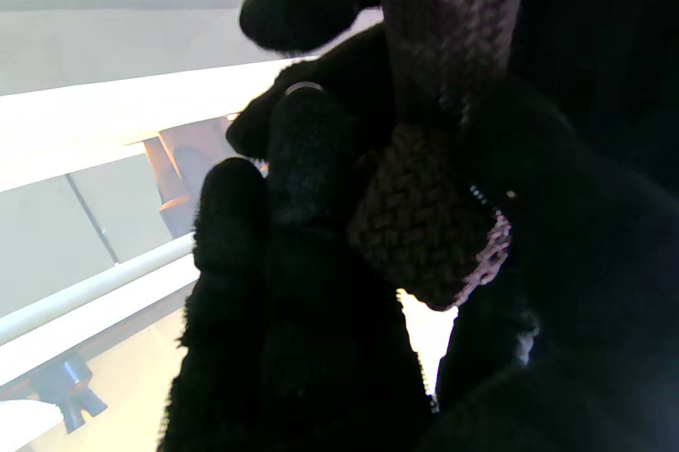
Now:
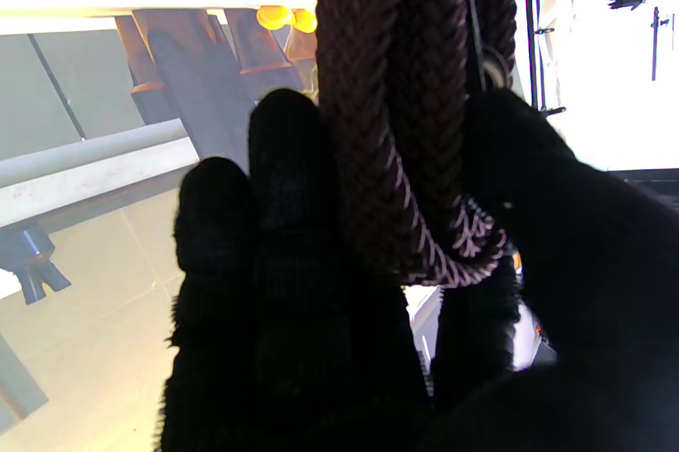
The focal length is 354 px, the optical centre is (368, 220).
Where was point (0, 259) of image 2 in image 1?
[44, 394]
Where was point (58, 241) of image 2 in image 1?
[95, 366]
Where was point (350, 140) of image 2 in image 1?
moved
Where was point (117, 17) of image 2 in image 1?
[146, 141]
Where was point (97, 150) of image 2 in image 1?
[129, 272]
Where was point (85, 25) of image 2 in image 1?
[117, 155]
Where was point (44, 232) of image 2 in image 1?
[83, 360]
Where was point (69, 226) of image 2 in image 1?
[106, 350]
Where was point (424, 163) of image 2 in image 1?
moved
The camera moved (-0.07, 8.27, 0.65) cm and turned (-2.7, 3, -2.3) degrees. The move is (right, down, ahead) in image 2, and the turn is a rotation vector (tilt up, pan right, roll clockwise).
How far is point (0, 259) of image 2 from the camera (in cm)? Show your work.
Match in image 1: (44, 394)
Lens distortion: too large to triangulate
Estimated depth: about 25.4 cm
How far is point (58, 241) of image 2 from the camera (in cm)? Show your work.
Match in image 1: (95, 366)
Lens distortion: small
Corrected for the turn = (95, 366) rotated by (2.7, -3, 2.3) degrees = (64, 341)
Parallax in y = 341 - 241 = 100 px
Pixels from centre = 341 - 220 = 121 px
Depth = (focal length * move down - pixels from centre * move ahead) / parallax = (354 * 8.27 - 121 * 0.65) / 100 = (2927.58 - 78.65) / 100 = 2848.93 / 100 = 28.5 cm
